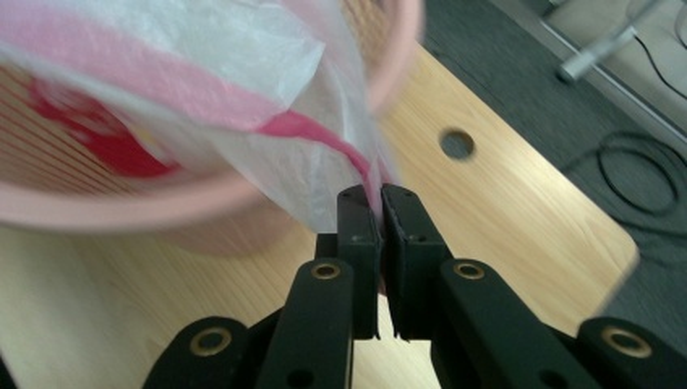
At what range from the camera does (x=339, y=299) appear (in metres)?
0.06

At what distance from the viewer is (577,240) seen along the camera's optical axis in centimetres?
42.9

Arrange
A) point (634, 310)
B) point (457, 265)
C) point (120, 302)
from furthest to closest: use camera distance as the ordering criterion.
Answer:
point (634, 310) > point (120, 302) > point (457, 265)

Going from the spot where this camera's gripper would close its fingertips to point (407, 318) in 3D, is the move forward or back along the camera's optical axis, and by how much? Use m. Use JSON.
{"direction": "back", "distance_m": 0.031}

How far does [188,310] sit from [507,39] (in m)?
1.54

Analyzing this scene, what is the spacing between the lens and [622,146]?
1271 mm

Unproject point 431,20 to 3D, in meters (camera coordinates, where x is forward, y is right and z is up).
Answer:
(1.414, 0.363, 0.707)

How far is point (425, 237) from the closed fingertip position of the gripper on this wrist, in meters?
0.04

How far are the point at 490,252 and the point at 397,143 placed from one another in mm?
173

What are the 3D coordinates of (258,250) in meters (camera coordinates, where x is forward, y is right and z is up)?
(0.377, -0.090, -0.059)

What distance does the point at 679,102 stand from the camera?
4.524 ft

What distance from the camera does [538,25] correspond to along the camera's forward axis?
1463 millimetres

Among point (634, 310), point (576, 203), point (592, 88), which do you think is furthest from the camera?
point (592, 88)

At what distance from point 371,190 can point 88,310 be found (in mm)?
360

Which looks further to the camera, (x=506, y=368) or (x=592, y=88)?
(x=592, y=88)

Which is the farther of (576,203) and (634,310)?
(634,310)

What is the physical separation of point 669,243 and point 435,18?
1.15 meters

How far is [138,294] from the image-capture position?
346 millimetres

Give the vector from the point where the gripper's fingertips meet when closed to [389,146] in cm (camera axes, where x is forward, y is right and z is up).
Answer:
(33.7, 5.2, 7.0)

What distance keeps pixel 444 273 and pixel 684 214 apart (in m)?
1.60

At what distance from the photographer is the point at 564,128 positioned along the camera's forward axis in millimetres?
1275

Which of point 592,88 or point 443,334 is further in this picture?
point 592,88

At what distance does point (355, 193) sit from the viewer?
0.369ft

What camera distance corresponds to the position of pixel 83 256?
35.3 cm

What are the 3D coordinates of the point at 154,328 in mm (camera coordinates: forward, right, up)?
(336, -180, -128)

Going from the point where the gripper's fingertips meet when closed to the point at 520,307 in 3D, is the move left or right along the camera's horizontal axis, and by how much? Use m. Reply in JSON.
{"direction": "right", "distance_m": 0.021}

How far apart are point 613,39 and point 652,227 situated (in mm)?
794
